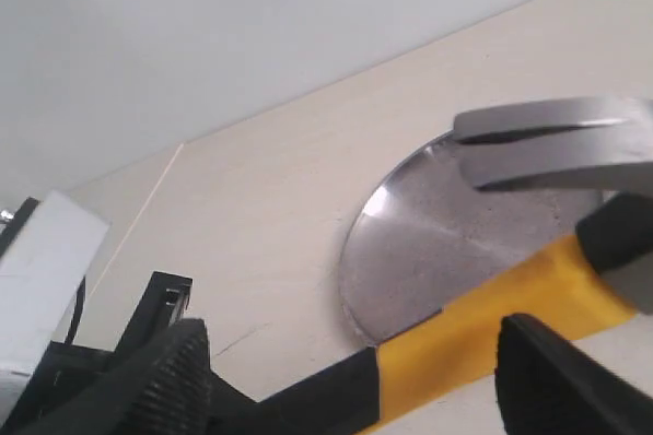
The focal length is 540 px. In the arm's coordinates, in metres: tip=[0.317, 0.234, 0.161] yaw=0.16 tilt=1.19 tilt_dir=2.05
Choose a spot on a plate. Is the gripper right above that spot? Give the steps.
Plate: pixel (438, 236)
Where the gripper would land: below the image
Error right in the image ≈ -0.066 m
Error up in the image ≈ 0.187 m
Image right, in the arm's axes = (cos(yaw), sin(yaw)) = (cos(0.16), sin(0.16)) = (0.987, 0.159)
Image up, in the arm's axes = (-sin(yaw), cos(yaw)) = (-0.159, 0.987)
Move = error right × image right + error up × image up = -0.066 × (0.987, 0.159) + 0.187 × (-0.159, 0.987) = (-0.095, 0.174) m
Goal = tip + move = (0.317, 0.234) + (-0.095, 0.174) = (0.222, 0.408) m
Length of the move = √((-0.095)² + 0.174²) = 0.198 m
Lined up (within 0.02 m)? 0.198 ≥ 0.02, so no
